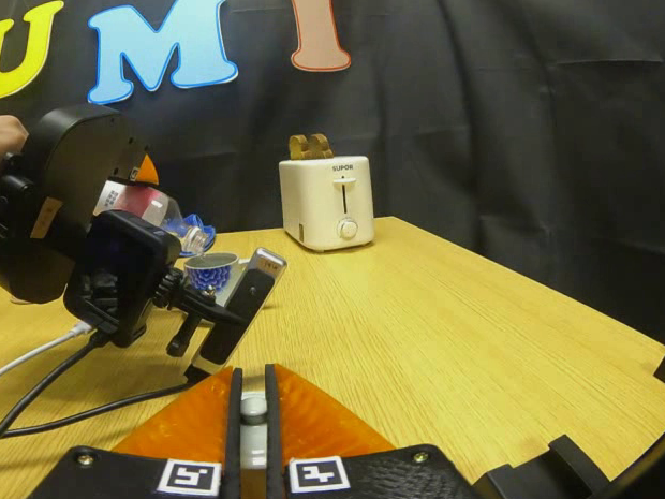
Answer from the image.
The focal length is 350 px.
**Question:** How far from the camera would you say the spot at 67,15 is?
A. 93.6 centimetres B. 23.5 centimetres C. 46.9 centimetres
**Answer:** C.

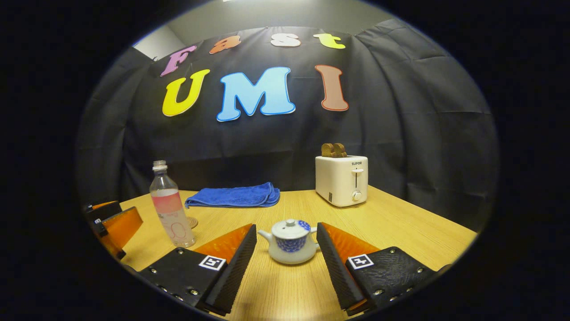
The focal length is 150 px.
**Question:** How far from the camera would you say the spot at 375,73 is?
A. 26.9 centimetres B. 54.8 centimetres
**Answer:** B.

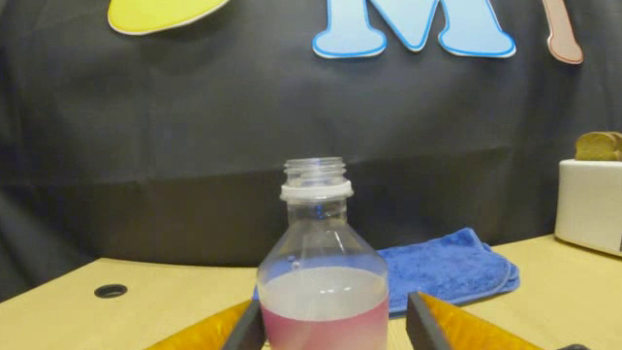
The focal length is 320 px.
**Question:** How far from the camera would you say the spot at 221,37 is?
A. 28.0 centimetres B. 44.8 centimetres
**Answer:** B.

